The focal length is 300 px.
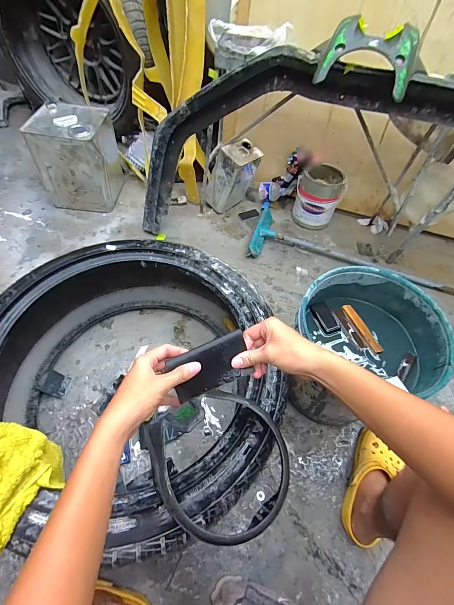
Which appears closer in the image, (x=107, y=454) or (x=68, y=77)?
(x=107, y=454)

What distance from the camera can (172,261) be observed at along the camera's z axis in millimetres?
781

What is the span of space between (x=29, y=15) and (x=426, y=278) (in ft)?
6.570

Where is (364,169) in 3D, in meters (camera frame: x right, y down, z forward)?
(0.546, -0.528, 1.195)

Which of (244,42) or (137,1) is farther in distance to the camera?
(137,1)

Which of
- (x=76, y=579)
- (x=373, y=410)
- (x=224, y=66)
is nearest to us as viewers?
(x=76, y=579)

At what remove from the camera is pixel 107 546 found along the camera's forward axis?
43.8cm

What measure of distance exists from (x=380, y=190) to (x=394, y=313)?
0.724 meters

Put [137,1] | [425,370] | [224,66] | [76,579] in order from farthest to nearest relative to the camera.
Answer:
[137,1], [224,66], [425,370], [76,579]

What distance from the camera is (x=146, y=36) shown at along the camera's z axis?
3.867ft

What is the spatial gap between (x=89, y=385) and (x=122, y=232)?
611 mm

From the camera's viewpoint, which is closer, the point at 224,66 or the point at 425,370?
the point at 425,370

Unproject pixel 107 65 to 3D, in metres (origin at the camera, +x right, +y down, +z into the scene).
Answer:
(-0.549, -1.087, 1.379)

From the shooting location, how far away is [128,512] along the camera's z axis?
0.461m

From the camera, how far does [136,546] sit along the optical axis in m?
0.445

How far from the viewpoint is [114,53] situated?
4.404 feet

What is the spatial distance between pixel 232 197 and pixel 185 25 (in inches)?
23.64

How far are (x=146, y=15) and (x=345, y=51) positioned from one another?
2.976ft

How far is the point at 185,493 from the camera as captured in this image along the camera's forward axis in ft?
1.578

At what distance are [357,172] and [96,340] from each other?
3.805ft

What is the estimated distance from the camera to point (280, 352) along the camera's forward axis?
15.50 inches

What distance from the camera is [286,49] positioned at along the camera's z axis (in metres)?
0.747

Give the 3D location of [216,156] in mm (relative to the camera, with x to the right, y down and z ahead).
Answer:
(-41, -561, 1151)
